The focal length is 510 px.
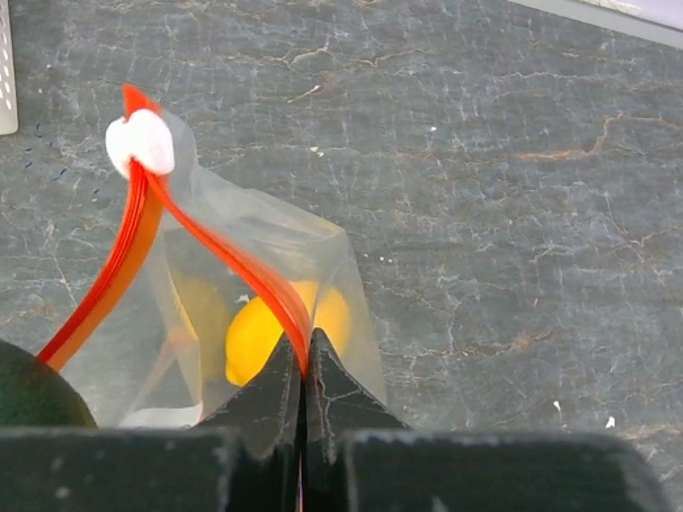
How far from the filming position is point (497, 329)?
1.403ft

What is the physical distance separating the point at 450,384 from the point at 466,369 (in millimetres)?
18

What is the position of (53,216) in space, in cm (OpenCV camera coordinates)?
(-22.7, -3.1, 38.9)

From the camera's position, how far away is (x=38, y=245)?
15.01 inches

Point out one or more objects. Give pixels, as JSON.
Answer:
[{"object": "white slider", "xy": [140, 144]}, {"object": "zipper", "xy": [219, 252]}]

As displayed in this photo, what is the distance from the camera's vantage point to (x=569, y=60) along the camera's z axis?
514 mm

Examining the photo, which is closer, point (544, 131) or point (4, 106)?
point (4, 106)

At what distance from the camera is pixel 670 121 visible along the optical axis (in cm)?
51.5

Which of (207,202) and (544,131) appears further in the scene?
(544,131)

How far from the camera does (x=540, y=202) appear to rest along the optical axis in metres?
0.47

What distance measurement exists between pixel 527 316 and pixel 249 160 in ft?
0.88

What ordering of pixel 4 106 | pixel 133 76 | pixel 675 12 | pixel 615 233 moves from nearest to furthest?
1. pixel 4 106
2. pixel 133 76
3. pixel 615 233
4. pixel 675 12

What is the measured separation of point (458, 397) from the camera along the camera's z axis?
40.7 cm

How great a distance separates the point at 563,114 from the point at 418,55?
0.15m

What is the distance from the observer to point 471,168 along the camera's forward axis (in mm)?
463

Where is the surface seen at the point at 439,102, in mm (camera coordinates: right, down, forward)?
(89, -139, 476)

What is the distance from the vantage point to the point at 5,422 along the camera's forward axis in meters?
0.09

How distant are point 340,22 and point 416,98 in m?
0.10
